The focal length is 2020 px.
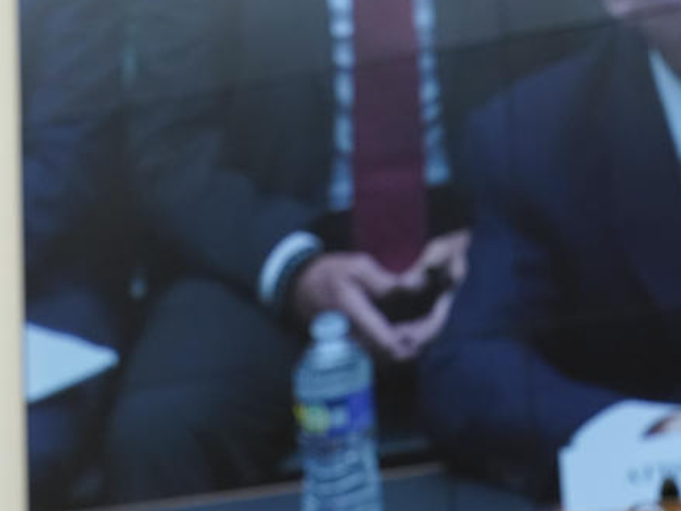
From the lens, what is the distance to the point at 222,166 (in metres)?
3.32

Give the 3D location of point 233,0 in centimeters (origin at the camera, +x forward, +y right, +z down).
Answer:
(340, -18, -43)

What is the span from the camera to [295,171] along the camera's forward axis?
327cm

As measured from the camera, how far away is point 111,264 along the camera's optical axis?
333cm

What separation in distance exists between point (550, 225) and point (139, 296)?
26.9 inches

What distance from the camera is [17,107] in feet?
11.5

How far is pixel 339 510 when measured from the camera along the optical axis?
310cm

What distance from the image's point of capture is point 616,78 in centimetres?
316

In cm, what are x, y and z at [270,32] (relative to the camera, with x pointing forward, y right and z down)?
(336, -12, -37)

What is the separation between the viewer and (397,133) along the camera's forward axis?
3.23 meters

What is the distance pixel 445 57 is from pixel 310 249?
14.9 inches

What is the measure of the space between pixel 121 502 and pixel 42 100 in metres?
0.72

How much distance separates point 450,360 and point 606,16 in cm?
59

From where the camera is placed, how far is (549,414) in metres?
3.05

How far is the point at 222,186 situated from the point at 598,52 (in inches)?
25.2

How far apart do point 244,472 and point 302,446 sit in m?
0.10

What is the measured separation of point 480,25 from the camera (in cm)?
326

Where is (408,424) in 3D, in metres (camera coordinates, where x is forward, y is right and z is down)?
(3.10, 0.10, 0.26)
